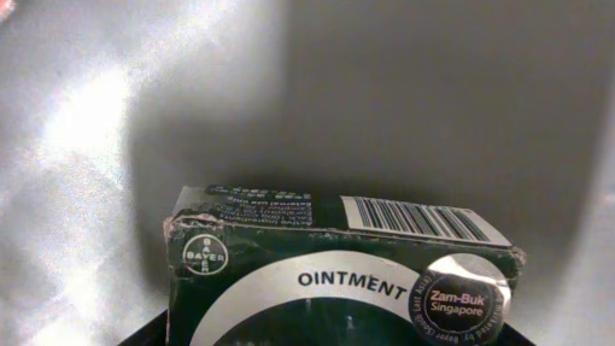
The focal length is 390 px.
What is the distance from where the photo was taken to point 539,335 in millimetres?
109

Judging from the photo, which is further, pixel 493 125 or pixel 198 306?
pixel 493 125

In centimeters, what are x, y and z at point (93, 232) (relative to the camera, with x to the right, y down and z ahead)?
(-5.0, 1.4, 9.3)

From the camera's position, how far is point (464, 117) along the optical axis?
9.3cm

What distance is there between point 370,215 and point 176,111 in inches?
1.90

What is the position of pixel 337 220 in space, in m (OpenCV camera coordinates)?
(0.005, 0.009, 0.071)

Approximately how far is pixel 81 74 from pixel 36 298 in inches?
2.21

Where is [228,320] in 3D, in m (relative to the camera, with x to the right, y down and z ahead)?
(-0.014, 0.026, 0.067)

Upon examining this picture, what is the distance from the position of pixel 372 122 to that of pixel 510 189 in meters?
0.041

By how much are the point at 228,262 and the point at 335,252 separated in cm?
1.8

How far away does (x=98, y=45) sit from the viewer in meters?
0.082

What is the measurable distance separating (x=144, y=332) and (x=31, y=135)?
0.049m

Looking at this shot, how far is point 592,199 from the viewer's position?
100 millimetres

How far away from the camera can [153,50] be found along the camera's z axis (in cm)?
8.5

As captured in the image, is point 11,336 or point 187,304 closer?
point 187,304

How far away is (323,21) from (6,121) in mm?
70

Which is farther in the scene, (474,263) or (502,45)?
(502,45)

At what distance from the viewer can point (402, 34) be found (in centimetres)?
8.8

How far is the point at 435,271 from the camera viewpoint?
0.066m

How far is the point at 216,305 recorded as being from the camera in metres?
0.067

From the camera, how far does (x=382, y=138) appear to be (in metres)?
0.093
